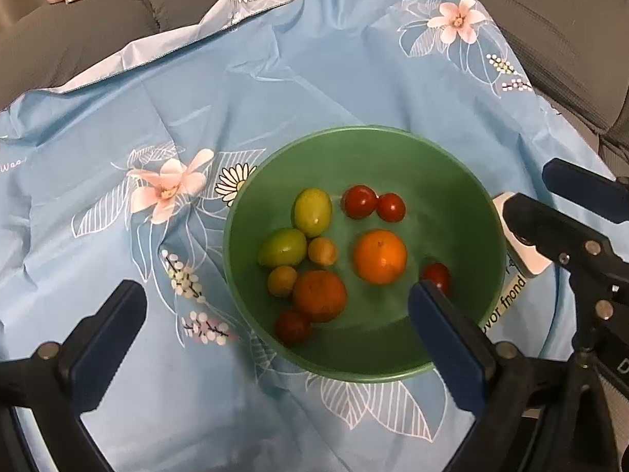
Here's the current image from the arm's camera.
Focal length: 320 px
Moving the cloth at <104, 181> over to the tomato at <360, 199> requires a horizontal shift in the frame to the right.
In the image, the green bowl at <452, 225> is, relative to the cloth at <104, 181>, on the right.
